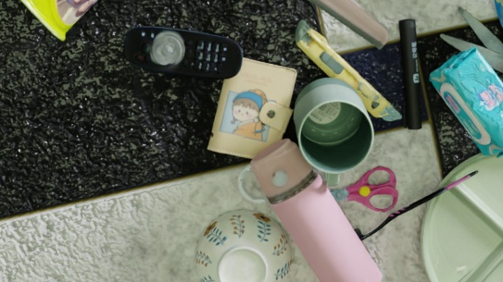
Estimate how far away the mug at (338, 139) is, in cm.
95.6
